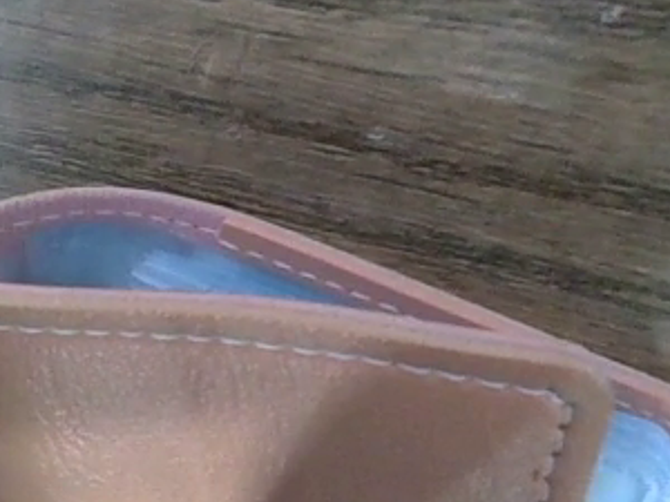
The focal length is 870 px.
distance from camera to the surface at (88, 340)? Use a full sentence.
From the viewpoint of this photo, the surface at (88, 340) is 8 cm away.

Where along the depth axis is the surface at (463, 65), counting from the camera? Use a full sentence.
The z-distance from the camera to the surface at (463, 65) is 8 cm.

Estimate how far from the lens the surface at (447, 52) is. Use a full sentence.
The camera sees the surface at (447, 52) at a depth of 8 cm.

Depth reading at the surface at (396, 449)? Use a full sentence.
The camera's distance to the surface at (396, 449) comes out to 8 cm.

